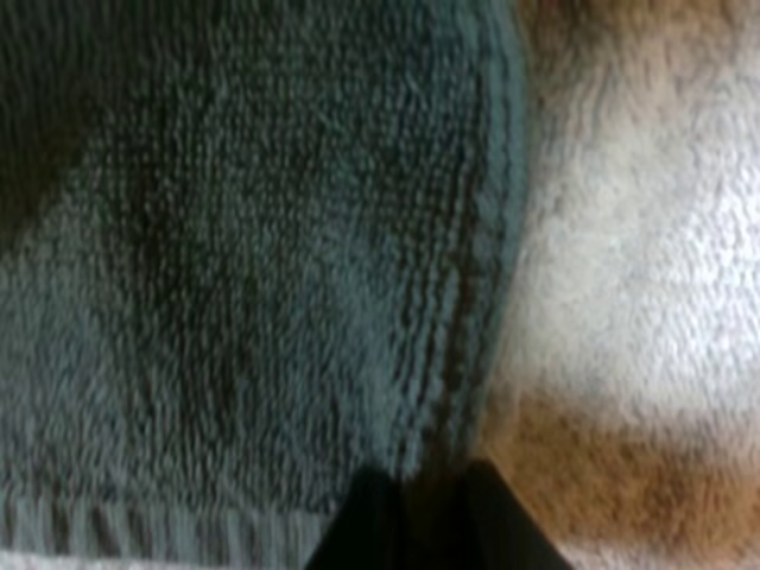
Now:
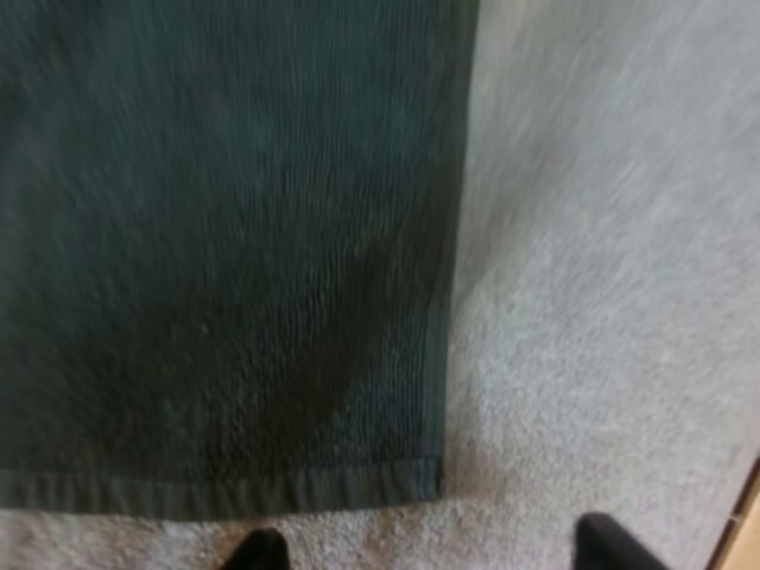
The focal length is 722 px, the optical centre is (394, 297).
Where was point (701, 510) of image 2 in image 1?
out of view
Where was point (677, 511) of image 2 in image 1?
out of view
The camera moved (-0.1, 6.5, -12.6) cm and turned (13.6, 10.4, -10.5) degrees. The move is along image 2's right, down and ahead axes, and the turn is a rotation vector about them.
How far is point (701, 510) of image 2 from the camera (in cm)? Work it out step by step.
Match in image 1: out of view, so can't triangulate
Estimated depth: about 23.4 cm
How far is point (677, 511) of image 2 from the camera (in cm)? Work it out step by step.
Match in image 1: out of view, so can't triangulate
Estimated depth: about 23.3 cm
